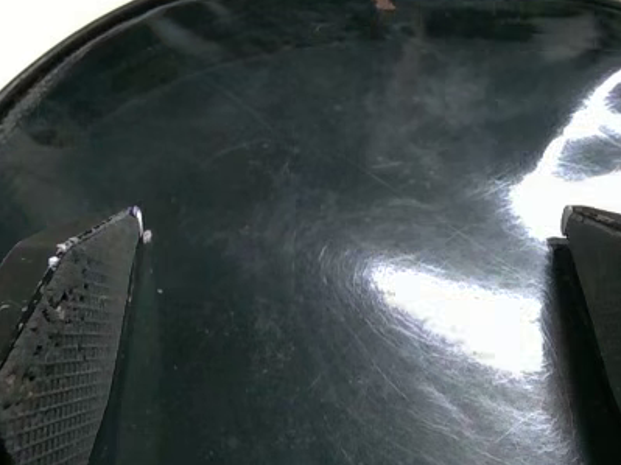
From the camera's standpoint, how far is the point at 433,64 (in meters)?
0.130

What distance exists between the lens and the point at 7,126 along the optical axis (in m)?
0.114

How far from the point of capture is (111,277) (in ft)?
0.298

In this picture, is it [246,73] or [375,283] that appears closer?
[375,283]

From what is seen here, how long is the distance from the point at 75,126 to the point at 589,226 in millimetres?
95

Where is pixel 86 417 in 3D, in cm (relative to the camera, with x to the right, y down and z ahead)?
(-2.8, 2.3, 7.9)

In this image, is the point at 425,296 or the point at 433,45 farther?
the point at 433,45

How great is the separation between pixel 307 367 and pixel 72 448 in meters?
0.036

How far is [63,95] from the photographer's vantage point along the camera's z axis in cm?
12.0

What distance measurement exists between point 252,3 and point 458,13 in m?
0.046

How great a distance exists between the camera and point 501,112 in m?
0.124

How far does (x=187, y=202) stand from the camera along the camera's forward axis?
11.2cm

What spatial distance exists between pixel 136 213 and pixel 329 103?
0.046m

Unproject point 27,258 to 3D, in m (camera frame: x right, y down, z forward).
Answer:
(-0.034, 0.003, 0.072)

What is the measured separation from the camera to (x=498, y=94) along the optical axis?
0.126 meters

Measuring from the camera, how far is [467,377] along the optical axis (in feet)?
0.315

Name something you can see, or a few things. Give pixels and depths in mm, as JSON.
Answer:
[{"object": "case", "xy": [358, 318], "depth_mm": 101}]
